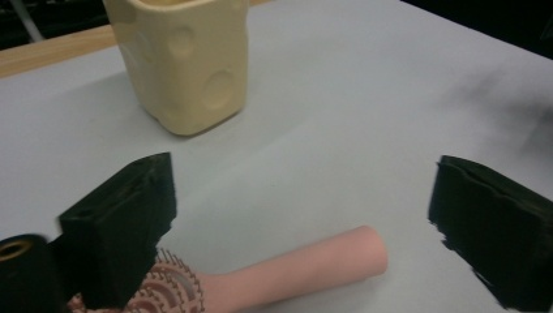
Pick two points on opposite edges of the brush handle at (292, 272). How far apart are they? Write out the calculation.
True size: about 10.5 cm
Endpoints: (204, 299), (384, 246)
Apparent size = sqrt((384 - 204)^2 + (299 - 246)^2) = 188 px
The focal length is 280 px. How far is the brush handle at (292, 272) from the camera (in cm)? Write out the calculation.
Distance = focal length * true size / apparent size = 280 * 10.5 / 188 = 15.6 cm
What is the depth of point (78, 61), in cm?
30.5
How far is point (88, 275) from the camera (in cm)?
6.1
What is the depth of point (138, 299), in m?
0.137
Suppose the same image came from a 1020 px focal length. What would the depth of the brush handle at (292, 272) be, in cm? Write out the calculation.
Distance = focal length * true size / apparent size = 1020 * 10.5 / 188 = 57.0 cm
